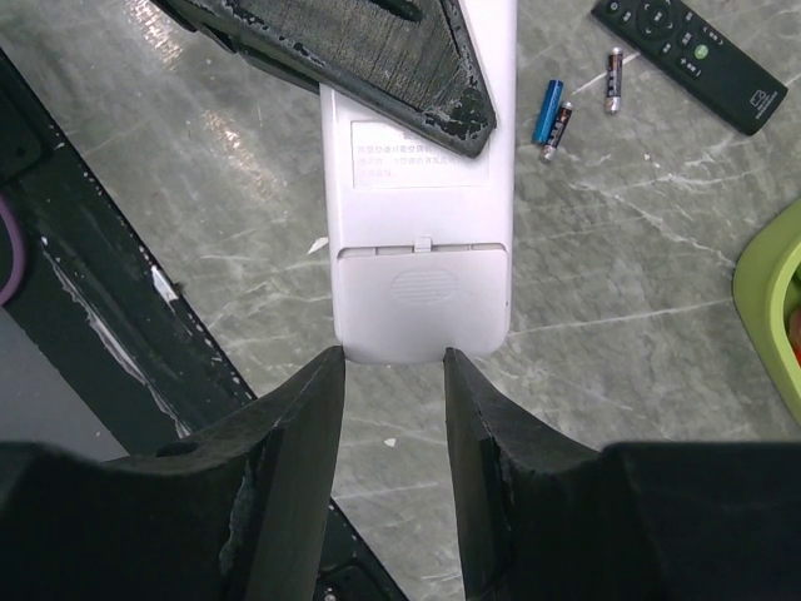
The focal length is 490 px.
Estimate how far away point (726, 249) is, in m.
0.388
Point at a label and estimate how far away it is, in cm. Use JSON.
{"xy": [393, 157], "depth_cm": 13.5}
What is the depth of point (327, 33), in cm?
11.6
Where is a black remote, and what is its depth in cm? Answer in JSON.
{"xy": [666, 30], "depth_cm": 33.4}
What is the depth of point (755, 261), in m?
0.358
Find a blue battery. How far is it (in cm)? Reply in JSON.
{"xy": [552, 99], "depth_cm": 34.7}
